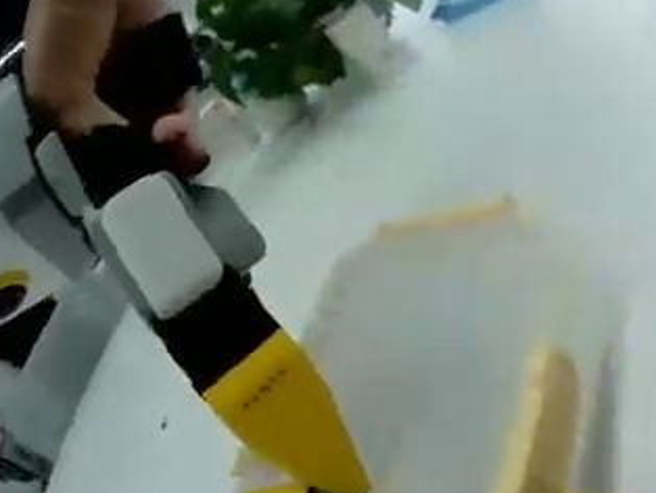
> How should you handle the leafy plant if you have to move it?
Hold it gently by its pot, keep it upright and avoid squeezing the leaves.
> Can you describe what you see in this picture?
A blurry, tilted view shows a yellow-tipped gripper over a white surface, with a clear, see-through object with yellowish parts, a leafy green plant and part of a person's hand nearby.
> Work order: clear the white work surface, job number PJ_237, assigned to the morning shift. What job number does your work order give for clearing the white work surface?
The job number is PJ_237.
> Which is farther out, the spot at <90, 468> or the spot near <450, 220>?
The spot at <90, 468>
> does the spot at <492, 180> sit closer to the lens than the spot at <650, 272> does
Nope
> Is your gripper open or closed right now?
I can't tell for sure
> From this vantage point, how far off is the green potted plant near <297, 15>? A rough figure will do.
Approximately 56 cm
